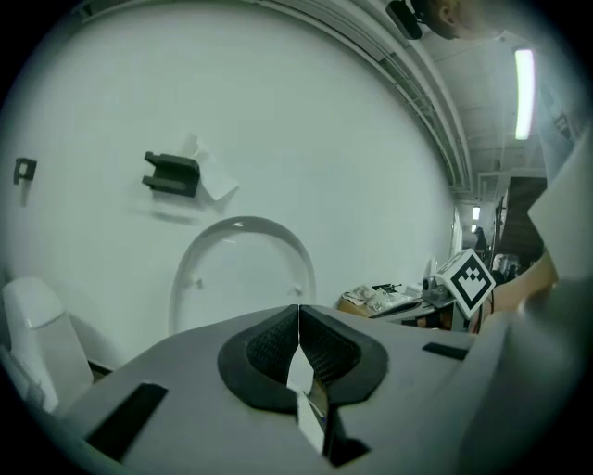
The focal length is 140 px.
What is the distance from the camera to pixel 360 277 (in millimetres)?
800

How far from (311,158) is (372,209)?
47.8cm

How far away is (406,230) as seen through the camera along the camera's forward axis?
3.305 ft

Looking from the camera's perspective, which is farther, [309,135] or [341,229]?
[341,229]

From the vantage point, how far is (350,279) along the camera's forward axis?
2.492 feet

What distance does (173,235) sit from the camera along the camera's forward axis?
38.8 cm

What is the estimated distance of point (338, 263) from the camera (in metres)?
0.70

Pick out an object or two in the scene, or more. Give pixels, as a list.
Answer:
- black bracket [171, 173]
- upright lid [242, 270]

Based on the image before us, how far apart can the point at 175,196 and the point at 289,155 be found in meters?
0.45

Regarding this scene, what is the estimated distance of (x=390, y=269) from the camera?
0.95m

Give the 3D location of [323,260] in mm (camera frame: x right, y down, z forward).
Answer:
(126, 112, 659)

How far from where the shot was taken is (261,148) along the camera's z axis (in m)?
0.48

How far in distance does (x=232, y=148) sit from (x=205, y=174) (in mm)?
139

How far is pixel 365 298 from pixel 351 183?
63.2cm

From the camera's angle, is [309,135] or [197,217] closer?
[197,217]

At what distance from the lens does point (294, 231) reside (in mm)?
580

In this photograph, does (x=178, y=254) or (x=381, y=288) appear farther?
(x=381, y=288)

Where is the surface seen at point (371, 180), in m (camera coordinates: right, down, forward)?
(0.437, -0.336, 0.745)
